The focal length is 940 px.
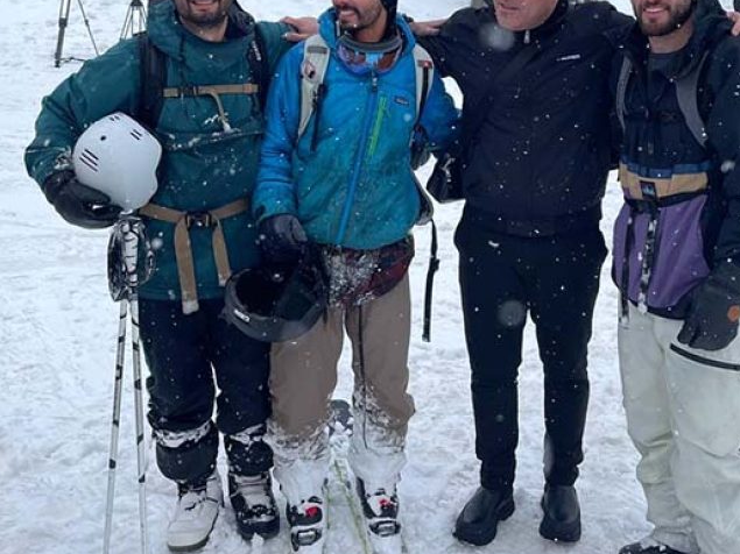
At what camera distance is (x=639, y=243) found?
118 inches

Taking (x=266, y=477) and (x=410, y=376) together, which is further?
(x=410, y=376)

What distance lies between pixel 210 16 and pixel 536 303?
1457 millimetres

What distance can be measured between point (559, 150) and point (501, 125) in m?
0.22

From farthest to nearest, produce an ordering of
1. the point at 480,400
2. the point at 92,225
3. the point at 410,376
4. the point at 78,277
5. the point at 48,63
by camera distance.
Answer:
the point at 48,63, the point at 78,277, the point at 410,376, the point at 480,400, the point at 92,225

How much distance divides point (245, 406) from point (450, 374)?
1846 mm

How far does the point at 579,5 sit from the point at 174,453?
6.99 feet

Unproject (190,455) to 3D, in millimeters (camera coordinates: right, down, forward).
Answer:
(-637, 638, 3425)

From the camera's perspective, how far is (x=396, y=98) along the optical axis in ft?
10.1

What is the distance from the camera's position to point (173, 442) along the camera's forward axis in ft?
11.1

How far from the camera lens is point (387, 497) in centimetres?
343

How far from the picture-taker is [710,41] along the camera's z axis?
9.11ft

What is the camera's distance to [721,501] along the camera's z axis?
2933 mm

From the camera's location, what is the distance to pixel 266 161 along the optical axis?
10.1 ft

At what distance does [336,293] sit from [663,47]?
134 centimetres

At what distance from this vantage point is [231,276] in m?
3.10

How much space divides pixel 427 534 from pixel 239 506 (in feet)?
2.32

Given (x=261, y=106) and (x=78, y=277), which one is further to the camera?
(x=78, y=277)

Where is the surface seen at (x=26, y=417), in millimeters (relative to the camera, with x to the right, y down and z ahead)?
(-1589, 650, 4506)

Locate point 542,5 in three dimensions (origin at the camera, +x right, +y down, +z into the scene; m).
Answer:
(0.57, -0.90, 3.07)

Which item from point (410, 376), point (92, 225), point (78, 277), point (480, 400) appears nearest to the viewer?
point (92, 225)

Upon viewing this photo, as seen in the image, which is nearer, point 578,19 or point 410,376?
point 578,19

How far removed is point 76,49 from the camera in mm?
16033
